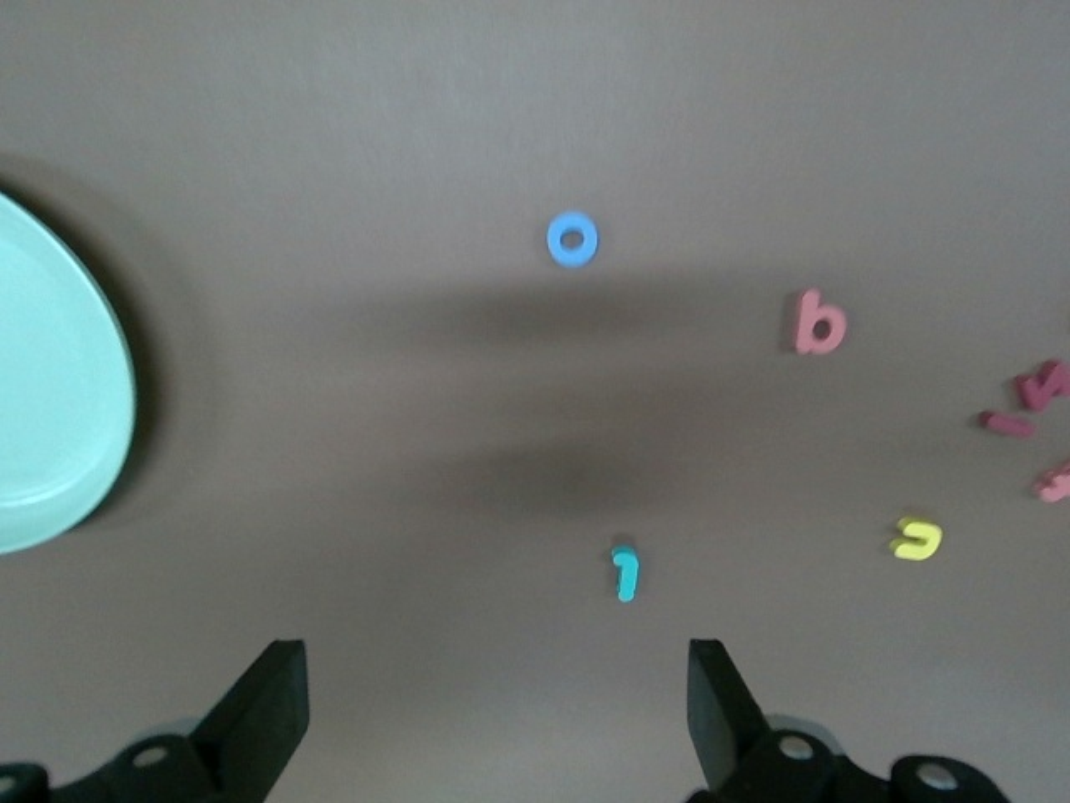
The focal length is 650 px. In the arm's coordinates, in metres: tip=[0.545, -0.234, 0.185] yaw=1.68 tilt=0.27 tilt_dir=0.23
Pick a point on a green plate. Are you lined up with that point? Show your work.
Green plate: pixel (64, 355)
Where the gripper would land: (507, 400)
Error right in the picture ≈ -0.221 m
Error up in the picture ≈ 0.033 m
Picture right, in the arm's axes = (cos(yaw), sin(yaw)) = (cos(1.68), sin(1.68)) = (-0.109, 0.994)
Picture up, in the arm's axes = (-sin(yaw), cos(yaw)) = (-0.994, -0.109)
Move = error right * picture right + error up * picture up = -0.221 * (-0.109, 0.994) + 0.033 * (-0.994, -0.109) = (-0.009, -0.223) m
Target = tip + move = (0.545, -0.234) + (-0.009, -0.223) = (0.536, -0.457) m
Distance to move = sqrt((-0.009)^2 + (-0.223)^2) = 0.223 m
Lined up (within 0.02 m)? 0.223 >= 0.02, so no
